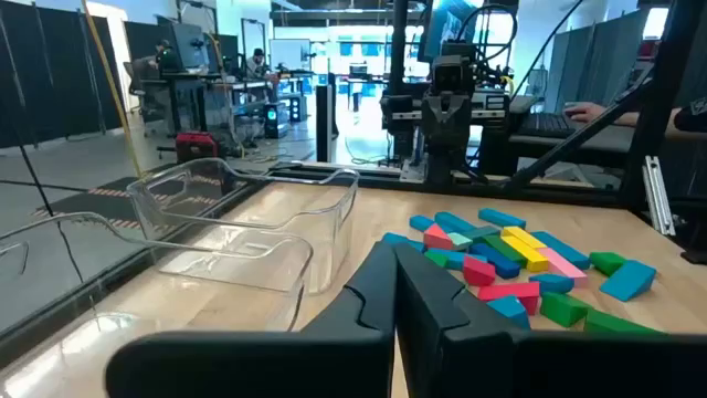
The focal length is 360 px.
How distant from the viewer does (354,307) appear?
6.7 cm

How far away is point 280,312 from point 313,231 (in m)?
0.20

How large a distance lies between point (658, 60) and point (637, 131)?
11.8cm

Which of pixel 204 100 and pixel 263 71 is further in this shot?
pixel 263 71

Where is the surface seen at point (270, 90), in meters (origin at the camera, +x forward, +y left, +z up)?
(5.055, 1.222, 1.596)

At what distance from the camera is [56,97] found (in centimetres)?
444.2

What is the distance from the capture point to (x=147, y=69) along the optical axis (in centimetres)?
421.1

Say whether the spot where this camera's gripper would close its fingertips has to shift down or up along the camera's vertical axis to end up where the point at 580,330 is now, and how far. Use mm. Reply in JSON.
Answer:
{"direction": "down", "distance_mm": 105}

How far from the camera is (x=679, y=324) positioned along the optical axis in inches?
14.05

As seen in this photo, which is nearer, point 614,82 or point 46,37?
point 614,82

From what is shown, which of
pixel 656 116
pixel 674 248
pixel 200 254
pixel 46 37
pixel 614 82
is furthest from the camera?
pixel 46 37

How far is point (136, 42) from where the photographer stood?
4628mm

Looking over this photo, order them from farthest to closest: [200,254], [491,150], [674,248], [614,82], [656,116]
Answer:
[614,82], [491,150], [656,116], [674,248], [200,254]

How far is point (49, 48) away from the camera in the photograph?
4.29 meters

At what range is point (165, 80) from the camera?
12.965 feet

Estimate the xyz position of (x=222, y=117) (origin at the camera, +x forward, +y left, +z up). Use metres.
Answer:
(4.713, 1.768, 1.125)

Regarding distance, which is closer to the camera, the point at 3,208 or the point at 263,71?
the point at 3,208

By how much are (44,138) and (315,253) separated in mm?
5536

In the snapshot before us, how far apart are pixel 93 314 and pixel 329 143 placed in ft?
11.51

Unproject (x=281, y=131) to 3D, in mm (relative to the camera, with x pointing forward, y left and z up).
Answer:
(5359, 1127, 1077)

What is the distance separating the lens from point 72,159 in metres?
4.19

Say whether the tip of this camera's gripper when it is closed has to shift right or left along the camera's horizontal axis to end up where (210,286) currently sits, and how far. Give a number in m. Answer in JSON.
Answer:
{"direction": "left", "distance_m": 0.176}

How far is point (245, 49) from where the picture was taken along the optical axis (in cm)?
464.1

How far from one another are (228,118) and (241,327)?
189.70 inches

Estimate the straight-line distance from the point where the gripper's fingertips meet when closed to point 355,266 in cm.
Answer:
35.2

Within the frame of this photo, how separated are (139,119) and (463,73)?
576.0 cm

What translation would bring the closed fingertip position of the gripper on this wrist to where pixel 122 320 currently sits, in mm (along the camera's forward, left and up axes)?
(238, 240, -96)
